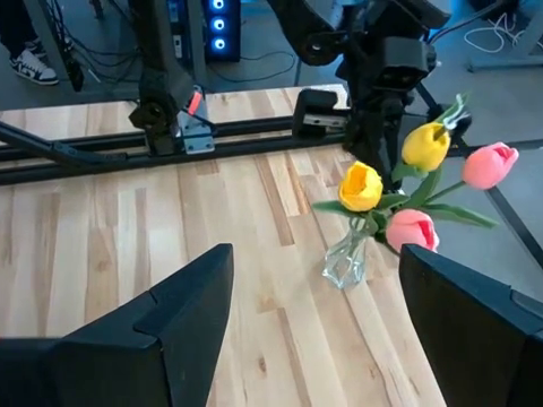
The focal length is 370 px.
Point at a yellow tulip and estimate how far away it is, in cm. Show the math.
Position in the image: (362, 187)
Opposite edges: (350, 209), (372, 168)
Span in the image = √((372 - 350)² + (209 - 168)²) = 47 px
Actual span ≈ 3.5 cm
Distance = focal length · actual span / span in the image = 370 · 3.5 / 47 = 27.6 cm
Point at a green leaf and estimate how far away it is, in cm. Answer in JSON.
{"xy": [445, 213], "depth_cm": 34.7}
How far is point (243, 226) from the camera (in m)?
0.595
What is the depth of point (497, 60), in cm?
265.5
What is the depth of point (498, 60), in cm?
265.6
